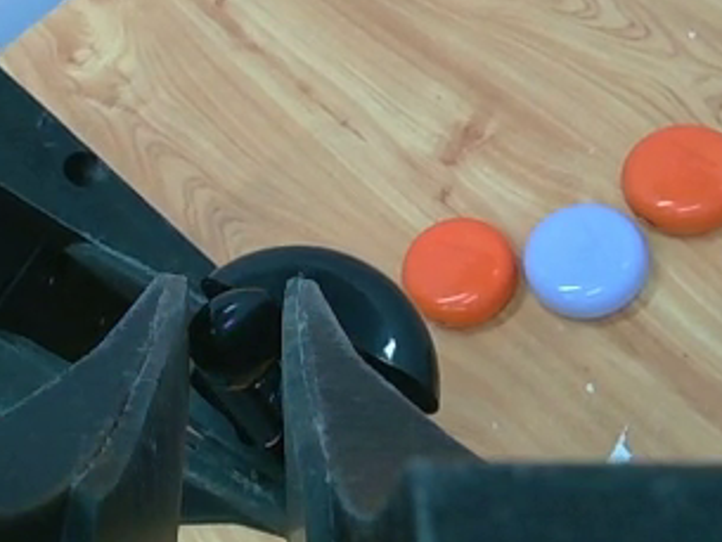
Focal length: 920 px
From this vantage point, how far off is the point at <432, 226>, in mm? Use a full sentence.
The distance between the lens and the point at <432, 226> is 437 millimeters.

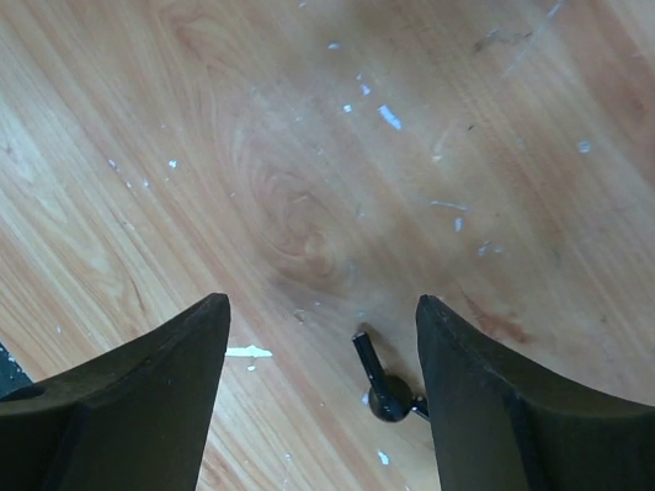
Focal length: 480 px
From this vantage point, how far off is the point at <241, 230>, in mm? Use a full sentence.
The distance between the lens and the point at <241, 230> is 169 millimeters.

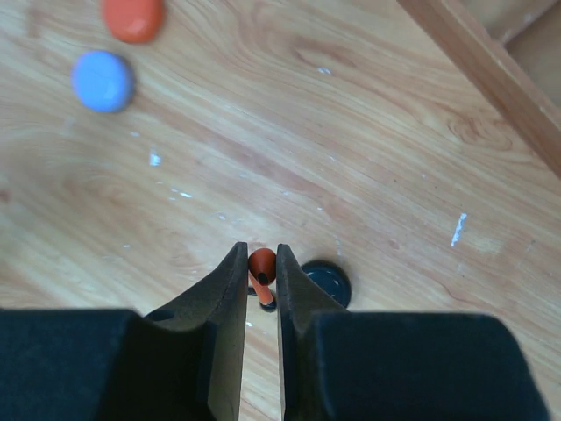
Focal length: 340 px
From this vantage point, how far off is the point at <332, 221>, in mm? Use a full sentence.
The distance between the lens and the point at <332, 221> is 272 millimeters.

